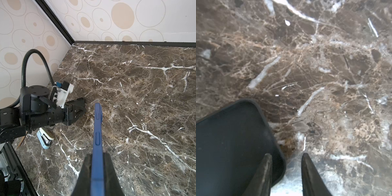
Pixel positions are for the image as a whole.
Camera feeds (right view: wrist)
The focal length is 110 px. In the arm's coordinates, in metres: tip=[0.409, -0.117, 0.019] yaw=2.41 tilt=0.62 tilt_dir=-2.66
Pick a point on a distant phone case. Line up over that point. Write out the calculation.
Distant phone case: pixel (206, 153)
Where the gripper would land: (282, 157)
Offset right in the picture ≈ -0.063 m
Offset up in the picture ≈ 0.009 m
Picture right, in the arm's axes = (cos(yaw), sin(yaw)) = (cos(2.41), sin(2.41)) = (-0.744, 0.668)
Picture up, in the arm's axes = (-sin(yaw), cos(yaw)) = (-0.668, -0.744)
Move = offset right × picture right + offset up × picture up = -0.063 × (-0.744, 0.668) + 0.009 × (-0.668, -0.744) = (0.041, -0.049) m
New position = tip + move = (0.409, -0.117) + (0.041, -0.049) = (0.450, -0.166) m
Length of the move = √(0.041² + (-0.049)²) = 0.064 m
Already lined up (within 0.02 m)? 0.064 ≥ 0.02, so no
